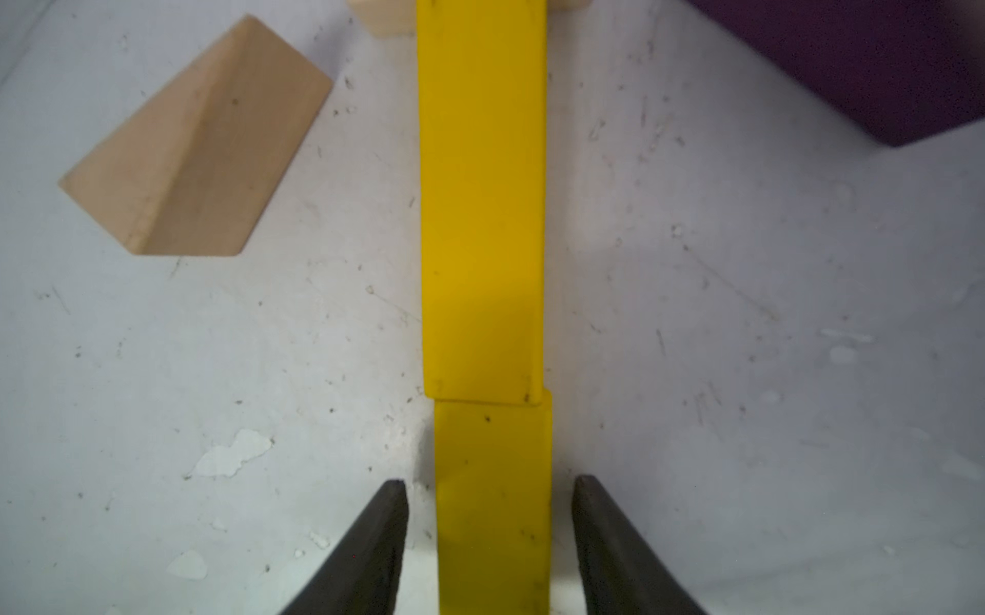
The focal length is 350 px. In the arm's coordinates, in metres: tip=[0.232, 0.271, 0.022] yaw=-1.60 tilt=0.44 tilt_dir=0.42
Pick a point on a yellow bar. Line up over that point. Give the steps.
Yellow bar: pixel (490, 441)
Going straight down, the gripper lands at: (489, 499)
Error right in the picture ≈ 0.002 m
Error up in the picture ≈ 0.017 m
Picture right, in the arm's axes = (cos(yaw), sin(yaw)) = (cos(-1.60), sin(-1.60)) = (-0.029, -1.000)
Picture up, in the arm's axes = (-sin(yaw), cos(yaw)) = (1.000, -0.029)
Move = error right × picture right + error up × picture up = 0.002 × (-0.029, -1.000) + 0.017 × (1.000, -0.029) = (0.017, -0.002) m
Goal = tip + move = (0.232, 0.271) + (0.017, -0.002) = (0.249, 0.269) m
Distance to move = √(0.017² + (-0.002)²) = 0.017 m
Lined up to begin with (within 0.02 m)? 0.017 < 0.02, so yes
